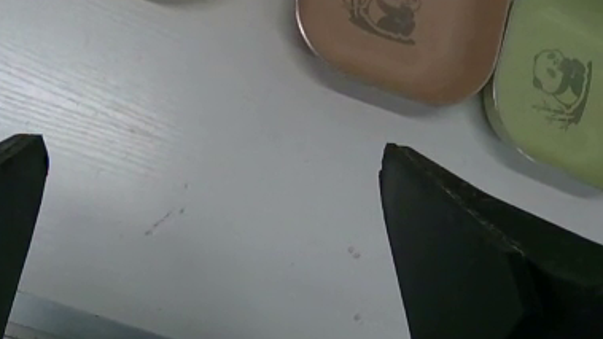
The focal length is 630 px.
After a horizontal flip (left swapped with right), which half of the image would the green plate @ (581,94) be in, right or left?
Left
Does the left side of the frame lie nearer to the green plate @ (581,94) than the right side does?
No
